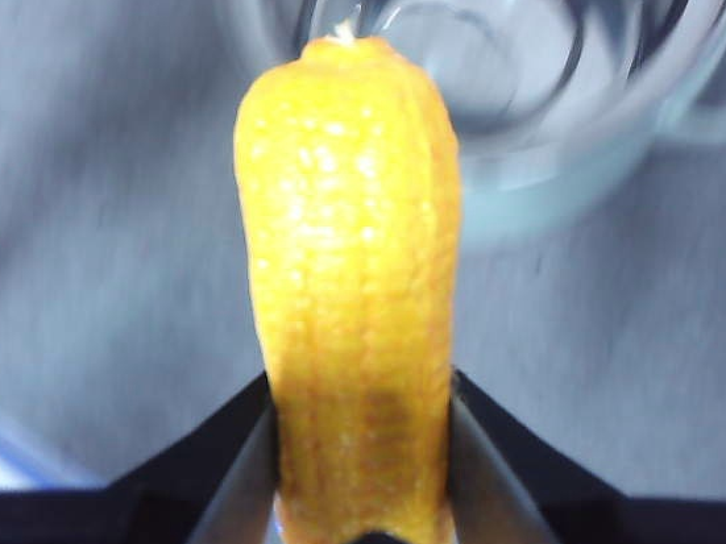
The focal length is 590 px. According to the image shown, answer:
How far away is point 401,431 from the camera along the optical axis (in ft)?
0.342

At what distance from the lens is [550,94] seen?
1.225ft

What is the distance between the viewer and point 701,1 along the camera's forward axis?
0.240m

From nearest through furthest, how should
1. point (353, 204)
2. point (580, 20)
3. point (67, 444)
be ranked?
point (353, 204) → point (580, 20) → point (67, 444)

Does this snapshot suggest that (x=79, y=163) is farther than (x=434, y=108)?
Yes

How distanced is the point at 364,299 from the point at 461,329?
0.287 m

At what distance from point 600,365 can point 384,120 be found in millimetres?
310

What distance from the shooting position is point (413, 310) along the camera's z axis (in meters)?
0.099

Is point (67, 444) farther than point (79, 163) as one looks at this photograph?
No

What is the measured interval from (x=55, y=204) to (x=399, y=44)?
0.271 m

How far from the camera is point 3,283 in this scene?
1.419 ft

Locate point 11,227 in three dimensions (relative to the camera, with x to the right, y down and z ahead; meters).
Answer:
(-0.257, -0.033, 0.439)

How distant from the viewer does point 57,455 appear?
0.405 meters

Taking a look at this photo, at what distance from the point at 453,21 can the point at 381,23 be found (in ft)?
0.156

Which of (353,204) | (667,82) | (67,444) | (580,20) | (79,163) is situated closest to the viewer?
(353,204)

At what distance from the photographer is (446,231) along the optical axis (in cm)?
10.1

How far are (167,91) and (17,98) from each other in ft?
0.399

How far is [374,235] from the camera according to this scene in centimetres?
9.4

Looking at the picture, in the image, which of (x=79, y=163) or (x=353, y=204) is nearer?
(x=353, y=204)

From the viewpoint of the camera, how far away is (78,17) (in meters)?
0.460

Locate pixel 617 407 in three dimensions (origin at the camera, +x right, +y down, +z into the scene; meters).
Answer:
(0.151, 0.081, 0.353)

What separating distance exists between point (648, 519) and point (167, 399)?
1.251 ft

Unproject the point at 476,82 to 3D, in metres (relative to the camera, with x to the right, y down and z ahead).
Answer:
(0.074, -0.124, 0.385)
